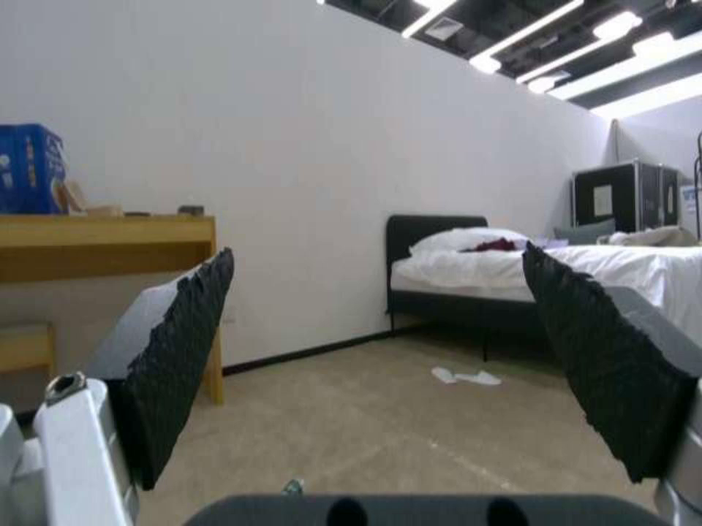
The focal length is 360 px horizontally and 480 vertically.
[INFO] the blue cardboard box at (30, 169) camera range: 156.6 centimeters
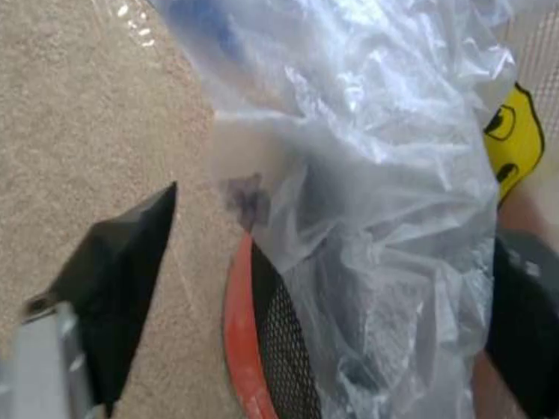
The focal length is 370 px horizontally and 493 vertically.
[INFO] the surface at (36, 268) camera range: 27.8 centimeters
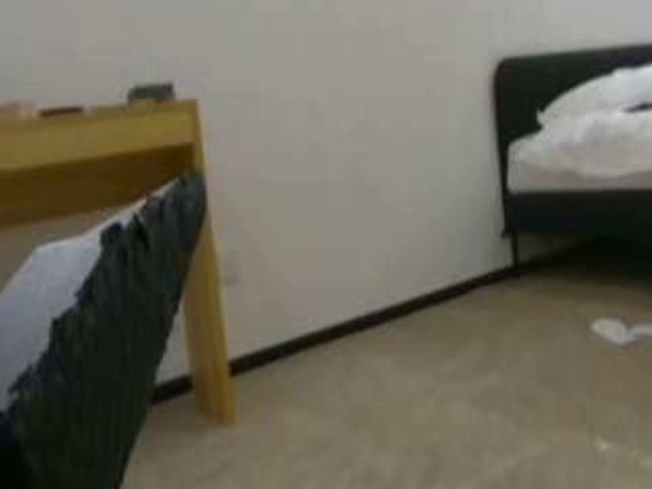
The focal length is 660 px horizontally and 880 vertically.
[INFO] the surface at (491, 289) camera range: 311.3 centimeters
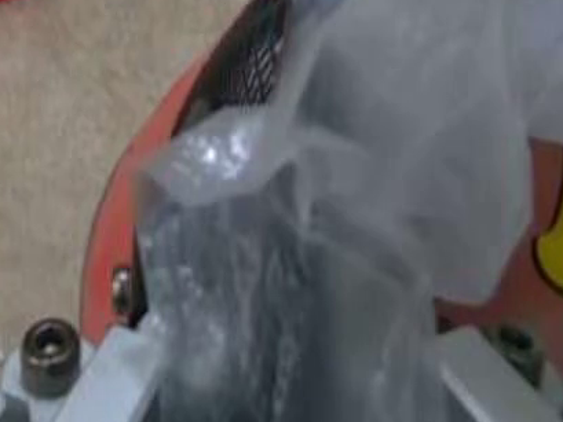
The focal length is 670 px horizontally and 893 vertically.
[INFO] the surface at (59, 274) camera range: 46.8 centimeters
